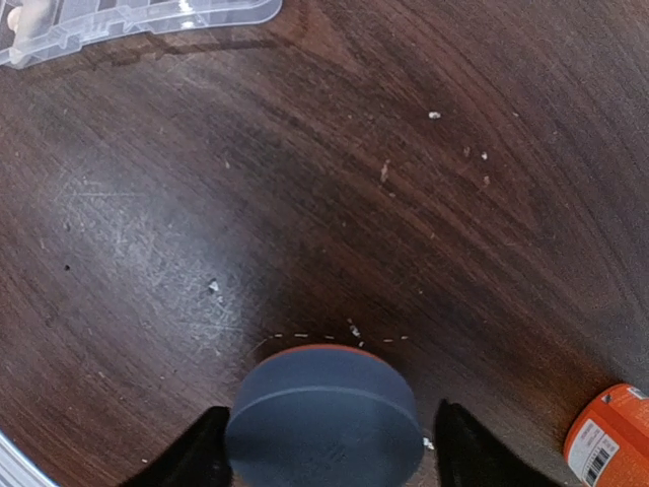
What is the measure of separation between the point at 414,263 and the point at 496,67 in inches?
2.94

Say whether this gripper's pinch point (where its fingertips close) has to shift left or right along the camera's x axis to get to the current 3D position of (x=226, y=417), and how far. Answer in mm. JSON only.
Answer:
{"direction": "left", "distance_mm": 32}

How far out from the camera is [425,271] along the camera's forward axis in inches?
4.31

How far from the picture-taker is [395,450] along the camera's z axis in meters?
0.08

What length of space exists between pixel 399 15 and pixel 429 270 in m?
0.09

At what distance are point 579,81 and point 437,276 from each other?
9.7cm

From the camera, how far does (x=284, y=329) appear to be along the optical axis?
11.1 centimetres

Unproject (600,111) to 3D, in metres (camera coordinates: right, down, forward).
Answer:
(0.110, -0.052, 0.102)

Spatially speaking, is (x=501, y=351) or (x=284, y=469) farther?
(x=501, y=351)

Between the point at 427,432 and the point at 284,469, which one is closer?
the point at 284,469

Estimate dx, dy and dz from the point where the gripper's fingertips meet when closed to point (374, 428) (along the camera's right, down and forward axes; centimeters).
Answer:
(1.0, -0.8, -1.6)

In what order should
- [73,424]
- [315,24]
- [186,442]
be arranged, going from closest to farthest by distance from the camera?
1. [186,442]
2. [315,24]
3. [73,424]

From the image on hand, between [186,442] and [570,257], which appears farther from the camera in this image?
[570,257]

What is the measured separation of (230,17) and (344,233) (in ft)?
0.27

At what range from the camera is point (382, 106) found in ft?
0.33

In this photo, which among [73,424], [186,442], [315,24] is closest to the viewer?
[186,442]

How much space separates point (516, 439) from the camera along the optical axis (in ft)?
0.40

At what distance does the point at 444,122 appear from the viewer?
10.2 centimetres

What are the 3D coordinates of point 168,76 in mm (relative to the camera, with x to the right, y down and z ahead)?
(-54, -55, 98)

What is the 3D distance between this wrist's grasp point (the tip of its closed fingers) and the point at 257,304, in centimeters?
4.6

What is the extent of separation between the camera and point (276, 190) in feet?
0.34

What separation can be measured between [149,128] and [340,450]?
0.370 feet

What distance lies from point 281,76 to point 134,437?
15.7 cm

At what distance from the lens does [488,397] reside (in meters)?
0.12

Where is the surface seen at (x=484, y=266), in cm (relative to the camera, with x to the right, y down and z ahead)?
(5.3, 0.9, 11.0)

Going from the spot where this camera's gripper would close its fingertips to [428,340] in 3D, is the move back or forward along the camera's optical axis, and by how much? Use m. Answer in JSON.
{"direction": "forward", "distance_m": 0.021}

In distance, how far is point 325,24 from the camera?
9.7 cm
